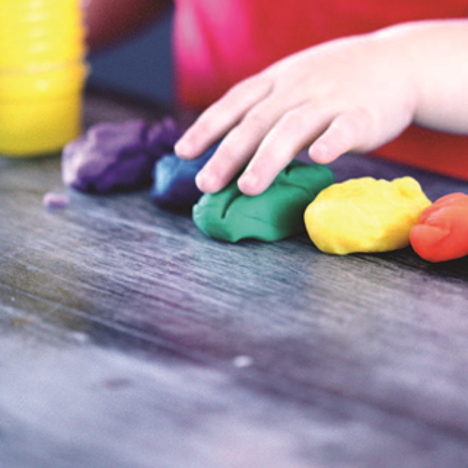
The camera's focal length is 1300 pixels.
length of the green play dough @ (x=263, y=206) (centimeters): 6.2
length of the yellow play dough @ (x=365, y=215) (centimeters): 5.4
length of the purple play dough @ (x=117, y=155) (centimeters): 6.1
